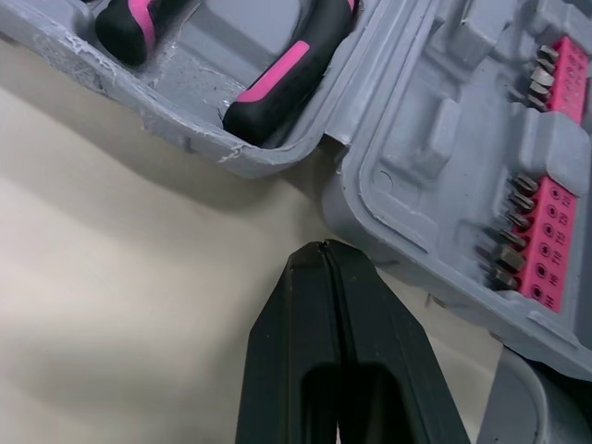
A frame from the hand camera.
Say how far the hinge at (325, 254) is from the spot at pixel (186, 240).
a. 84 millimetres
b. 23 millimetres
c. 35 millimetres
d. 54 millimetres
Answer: c. 35 millimetres
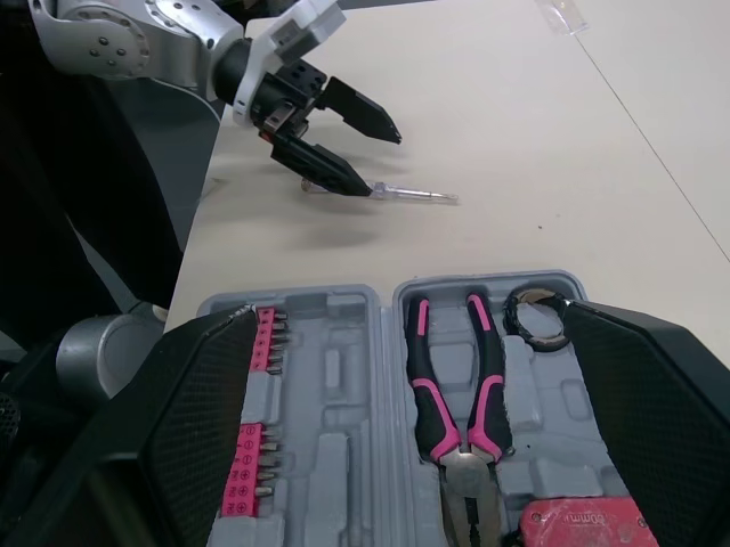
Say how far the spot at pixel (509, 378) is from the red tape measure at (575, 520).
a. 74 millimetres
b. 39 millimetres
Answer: a. 74 millimetres
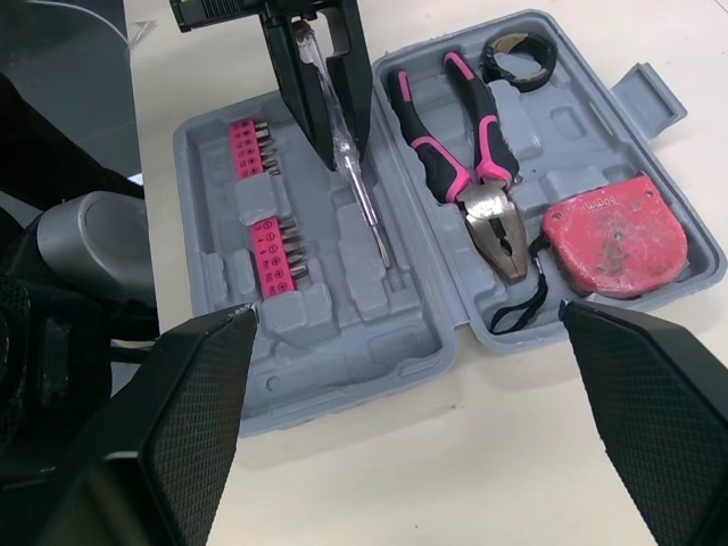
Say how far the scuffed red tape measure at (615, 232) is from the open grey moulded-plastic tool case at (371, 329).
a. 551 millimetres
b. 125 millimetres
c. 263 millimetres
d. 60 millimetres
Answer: b. 125 millimetres
